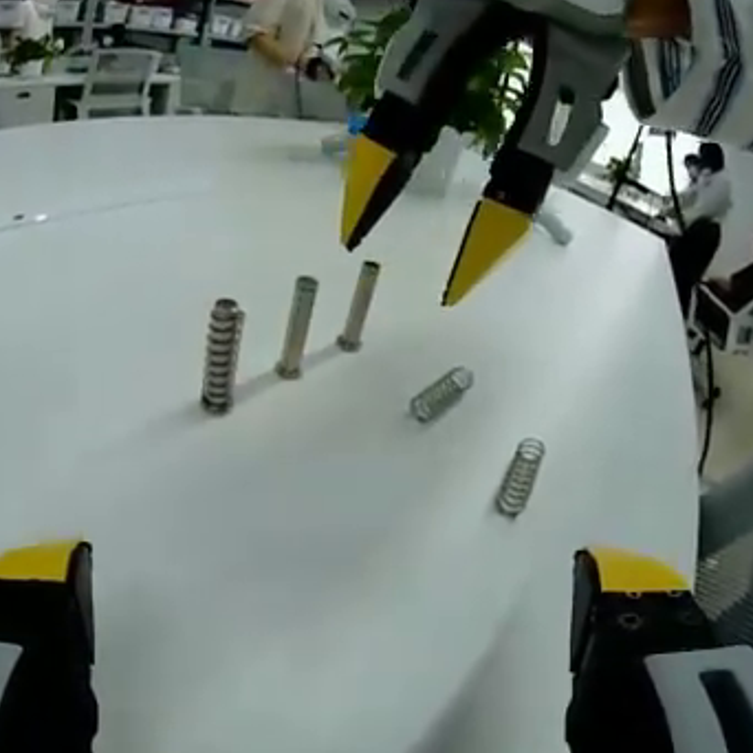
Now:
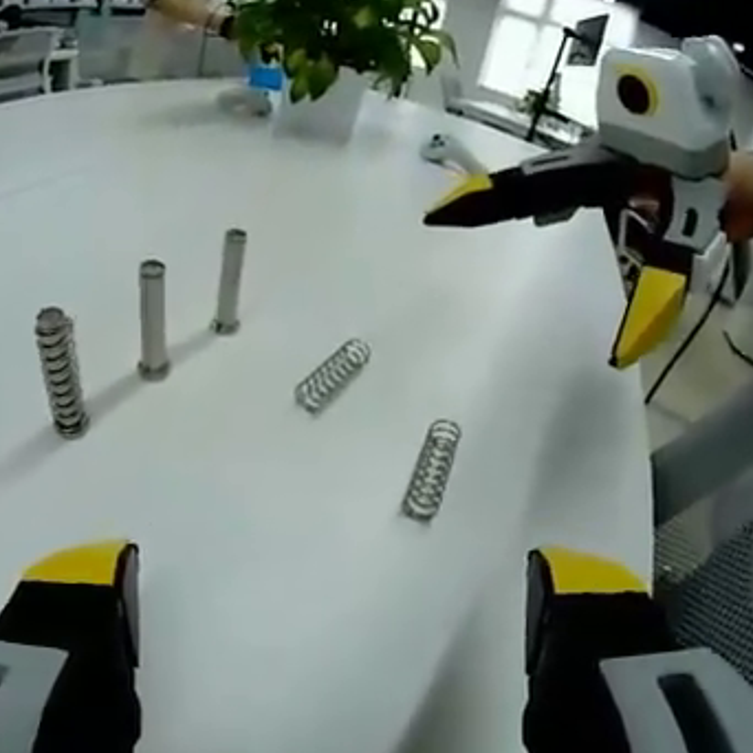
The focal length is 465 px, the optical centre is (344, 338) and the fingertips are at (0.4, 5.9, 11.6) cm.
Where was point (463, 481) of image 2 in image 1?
[543, 491]
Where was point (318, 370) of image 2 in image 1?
[429, 389]
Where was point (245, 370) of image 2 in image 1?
[364, 383]
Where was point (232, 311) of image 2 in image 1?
[357, 332]
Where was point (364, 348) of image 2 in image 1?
[468, 376]
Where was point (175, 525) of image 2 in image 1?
[289, 507]
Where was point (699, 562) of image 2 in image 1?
[735, 595]
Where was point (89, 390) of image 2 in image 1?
[237, 377]
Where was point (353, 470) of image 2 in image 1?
[454, 472]
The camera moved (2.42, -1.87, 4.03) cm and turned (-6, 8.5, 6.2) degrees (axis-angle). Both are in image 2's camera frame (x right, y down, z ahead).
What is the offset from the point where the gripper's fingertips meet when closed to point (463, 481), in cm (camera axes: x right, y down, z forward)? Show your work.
Same point in image 1: (543, 491)
Lens distortion: too large to triangulate
Estimated depth: about 20.4 cm
Right of the camera: about 5.5 cm
Down from the camera: about 6.7 cm
Offset = (right, down, depth) - fingertips = (5.5, 6.7, 20.4) - (0.4, 5.9, 11.6) = (5.1, 0.8, 8.8) cm
Between the fingers? no
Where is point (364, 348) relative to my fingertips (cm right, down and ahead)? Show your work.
Same point in image 1: (468, 376)
Lens distortion: too large to triangulate
Estimated depth: about 25.4 cm
Right of the camera = (x - centre x) * depth / focal length = (364 - 344) * 25.4 / 465 = 1.1 cm
Down from the camera = (y - centre y) * depth / focal length = (348 - 338) * 25.4 / 465 = 0.5 cm
Offset = (right, down, depth) - fingertips = (1.1, 0.5, 25.4) - (0.4, 5.9, 11.6) = (0.7, -5.4, 13.8) cm
Between the fingers? no
